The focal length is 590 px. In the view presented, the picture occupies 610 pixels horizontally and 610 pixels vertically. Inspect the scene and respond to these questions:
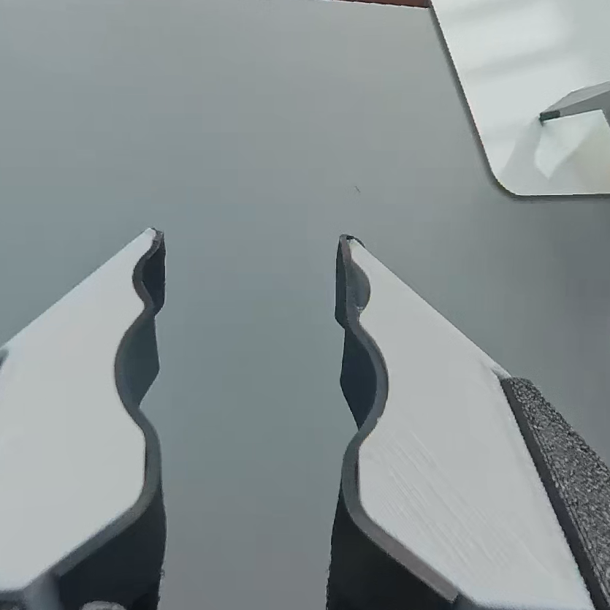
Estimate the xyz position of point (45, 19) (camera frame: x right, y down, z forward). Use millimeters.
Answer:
(-145, -159, 312)

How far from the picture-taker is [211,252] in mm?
306

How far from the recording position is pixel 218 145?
0.332 m

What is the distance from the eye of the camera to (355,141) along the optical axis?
376mm

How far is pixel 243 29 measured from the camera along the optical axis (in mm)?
369

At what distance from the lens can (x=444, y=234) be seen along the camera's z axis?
37.9 cm

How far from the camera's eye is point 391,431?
8.4 cm

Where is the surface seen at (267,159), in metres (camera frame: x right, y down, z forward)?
(-0.024, -0.085, 0.342)

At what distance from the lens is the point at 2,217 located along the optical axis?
26.6cm

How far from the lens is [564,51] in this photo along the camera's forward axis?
0.503 metres

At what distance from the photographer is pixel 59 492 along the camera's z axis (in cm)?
7.0

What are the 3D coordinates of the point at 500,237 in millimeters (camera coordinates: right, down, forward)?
(125, -45, 398)
